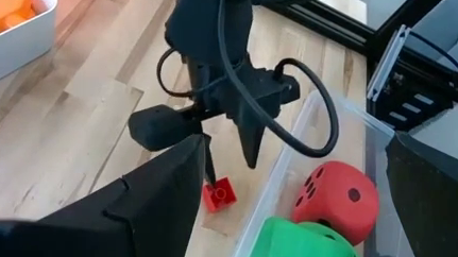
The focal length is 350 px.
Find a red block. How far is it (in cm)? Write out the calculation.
Location: (337, 202)
Edge pixels: (303, 186), (376, 214)
Size in pixels = √((376 - 303)² + (214 - 186)²) = 78 px
Actual size ≈ 9.5 cm
Distance from the camera = focal length · actual size / size in pixels = 350 · 9.5 / 78 = 42.6 cm
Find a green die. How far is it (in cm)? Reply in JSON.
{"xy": [294, 252], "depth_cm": 29.0}
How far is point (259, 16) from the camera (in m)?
0.651
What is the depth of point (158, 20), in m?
0.546
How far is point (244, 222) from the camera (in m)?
0.431
